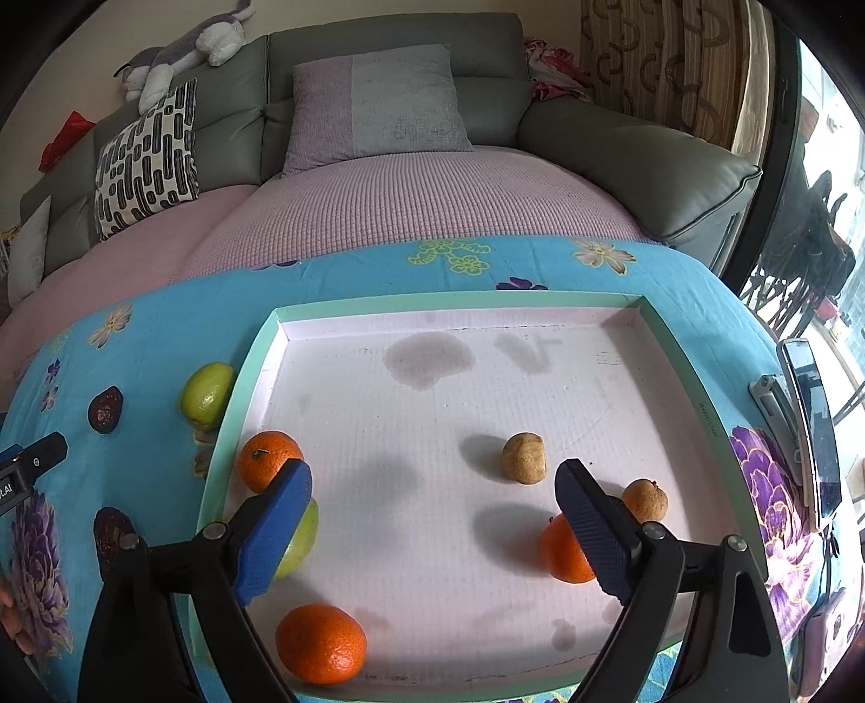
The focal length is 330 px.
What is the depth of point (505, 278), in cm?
28.3
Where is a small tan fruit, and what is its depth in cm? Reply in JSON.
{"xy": [524, 462], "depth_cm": 15.1}
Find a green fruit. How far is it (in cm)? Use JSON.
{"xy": [205, 393], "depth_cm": 18.0}
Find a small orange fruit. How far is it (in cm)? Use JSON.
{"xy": [560, 552], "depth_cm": 11.7}
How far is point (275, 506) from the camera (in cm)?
8.1
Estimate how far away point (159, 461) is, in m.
0.17
